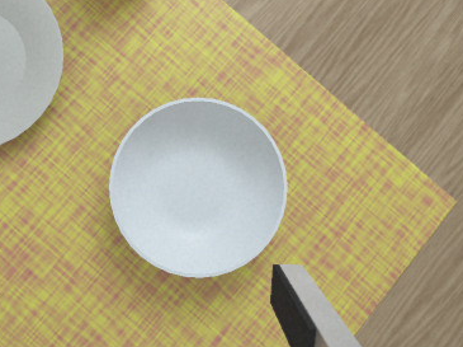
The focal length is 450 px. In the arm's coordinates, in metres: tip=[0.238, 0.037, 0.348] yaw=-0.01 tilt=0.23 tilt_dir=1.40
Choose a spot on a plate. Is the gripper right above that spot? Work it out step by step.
Plate: at (3, 64)
Going straight down, the gripper lands at: (143, 220)
Error right in the image ~ -0.140 m
Error up in the image ~ 0.142 m
Image right, in the arm's axes = (cos(yaw), sin(yaw)) = (cos(-0.01), sin(-0.01)) = (1.000, -0.010)
Image up, in the arm's axes = (-sin(yaw), cos(yaw)) = (0.010, 1.000)
Move = error right * image right + error up * image up = -0.140 * (1.000, -0.010) + 0.142 * (0.010, 1.000) = (-0.139, 0.143) m
New position = tip + move = (0.238, 0.037) + (-0.139, 0.143) = (0.099, 0.180) m
Distance to move = sqrt((-0.139)**2 + 0.143**2) = 0.199 m
Lined up (within 0.02 m)? 0.199 >= 0.02, so no
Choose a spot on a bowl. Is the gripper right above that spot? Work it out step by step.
Bowl: at (198, 187)
Going straight down, the gripper lands at: (143, 220)
Error right in the image ~ 0.051 m
Error up in the image ~ 0.033 m
Image right, in the arm's axes = (cos(yaw), sin(yaw)) = (cos(-0.01), sin(-0.01)) = (1.000, -0.010)
Image up, in the arm's axes = (-sin(yaw), cos(yaw)) = (0.010, 1.000)
Move = error right * image right + error up * image up = 0.051 * (1.000, -0.010) + 0.033 * (0.010, 1.000) = (0.051, 0.032) m
New position = tip + move = (0.238, 0.037) + (0.051, 0.032) = (0.289, 0.069) m
Distance to move = sqrt(0.051**2 + 0.032**2) = 0.060 m
Lined up (within 0.02 m)? 0.060 >= 0.02, so no
